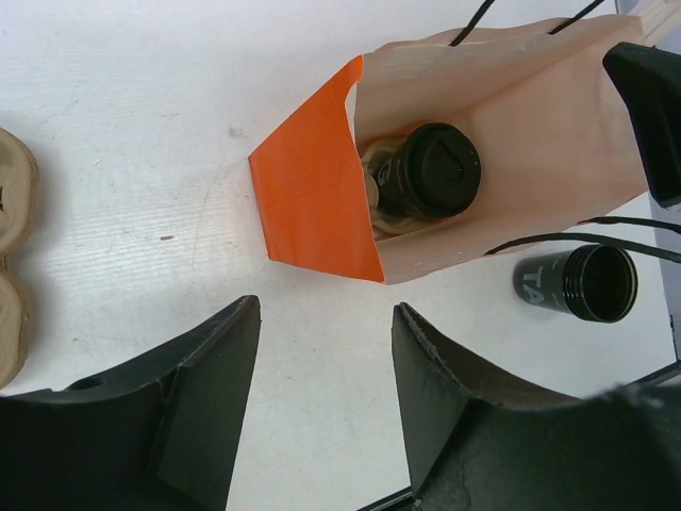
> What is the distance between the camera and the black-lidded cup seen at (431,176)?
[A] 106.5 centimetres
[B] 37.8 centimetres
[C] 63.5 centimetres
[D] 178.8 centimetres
[B]
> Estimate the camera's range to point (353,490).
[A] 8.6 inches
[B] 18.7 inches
[B]
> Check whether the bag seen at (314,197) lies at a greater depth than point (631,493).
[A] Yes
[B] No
[A]
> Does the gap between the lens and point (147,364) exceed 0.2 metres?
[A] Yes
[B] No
[B]
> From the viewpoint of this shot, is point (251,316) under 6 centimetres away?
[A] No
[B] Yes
[A]
